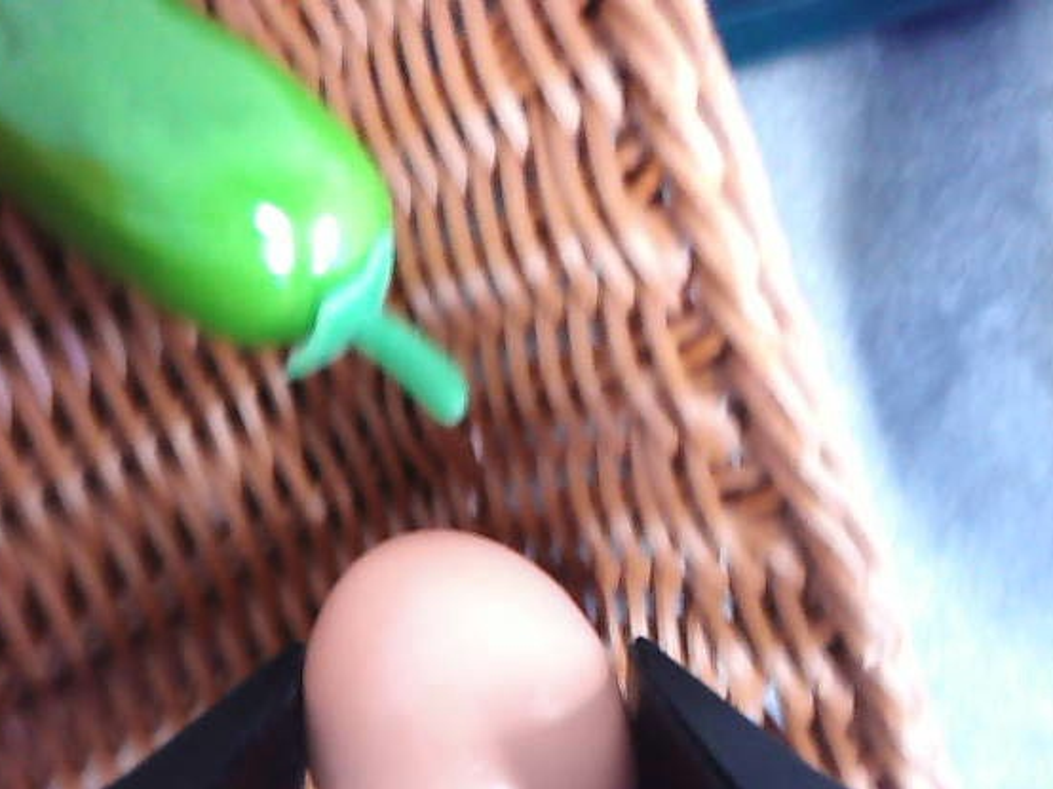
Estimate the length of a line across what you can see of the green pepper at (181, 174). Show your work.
True size ≈ 3.0 cm
Edges: (116, 275), (259, 55)
Apparent size = √((259 - 116)² + (275 - 55)²) = 262 px
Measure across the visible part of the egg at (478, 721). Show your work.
True size ≈ 4.0 cm
Edges: (308, 721), (626, 721)
Apparent size = 626 - 308 = 318 px
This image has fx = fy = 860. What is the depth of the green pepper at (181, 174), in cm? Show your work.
Distance = focal length · true size / apparent size = 860 · 3.0 / 262 = 9.8 cm
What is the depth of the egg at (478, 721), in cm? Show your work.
Distance = focal length · true size / apparent size = 860 · 4.0 / 318 = 10.8 cm
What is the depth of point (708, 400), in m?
0.112
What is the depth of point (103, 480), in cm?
12.1
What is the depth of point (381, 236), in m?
0.104
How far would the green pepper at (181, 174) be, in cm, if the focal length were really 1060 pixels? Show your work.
Distance = focal length · true size / apparent size = 1060 · 3.0 / 262 = 12.1 cm
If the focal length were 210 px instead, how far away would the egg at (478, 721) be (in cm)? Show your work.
Distance = focal length · true size / apparent size = 210 · 4.0 / 318 = 2.6 cm
